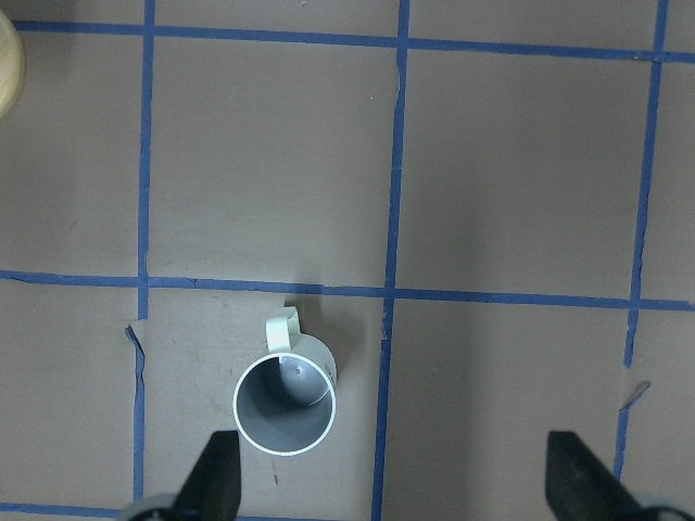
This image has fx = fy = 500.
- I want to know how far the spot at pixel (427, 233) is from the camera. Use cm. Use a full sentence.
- The distance from the camera to the spot at pixel (427, 233) is 48.9 centimetres.
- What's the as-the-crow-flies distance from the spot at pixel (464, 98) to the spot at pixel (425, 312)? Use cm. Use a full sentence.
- Going straight from the spot at pixel (464, 98) to the spot at pixel (425, 312) covers 20.9 centimetres.
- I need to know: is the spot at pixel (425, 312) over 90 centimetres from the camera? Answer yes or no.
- No.
